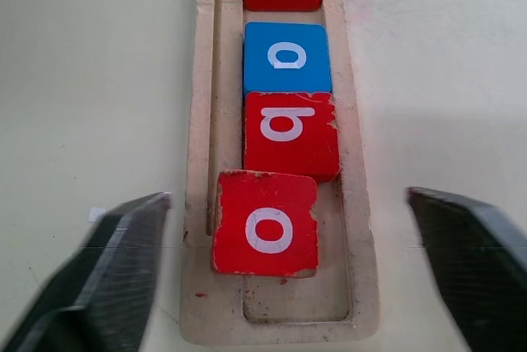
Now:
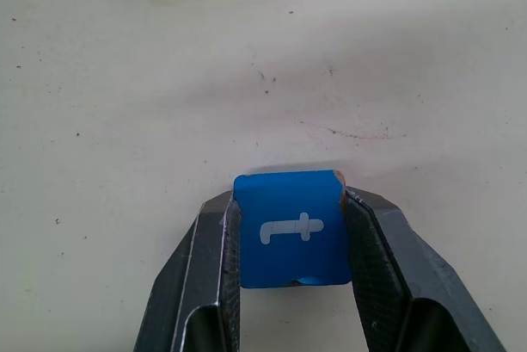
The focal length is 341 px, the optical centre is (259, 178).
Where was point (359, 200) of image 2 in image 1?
on the gripper
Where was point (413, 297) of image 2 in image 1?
on the gripper
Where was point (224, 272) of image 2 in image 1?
on the gripper
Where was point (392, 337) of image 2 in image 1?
on the gripper
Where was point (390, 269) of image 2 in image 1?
on the gripper
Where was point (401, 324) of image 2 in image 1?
on the gripper
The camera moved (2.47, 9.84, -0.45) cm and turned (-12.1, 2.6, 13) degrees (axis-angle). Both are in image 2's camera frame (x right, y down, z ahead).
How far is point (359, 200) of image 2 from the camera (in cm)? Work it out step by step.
Match in image 1: it moves with the camera, so can't triangulate
Depth: about 8.6 cm
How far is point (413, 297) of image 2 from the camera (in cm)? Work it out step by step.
Match in image 1: it moves with the camera, so can't triangulate
Depth: about 5.9 cm
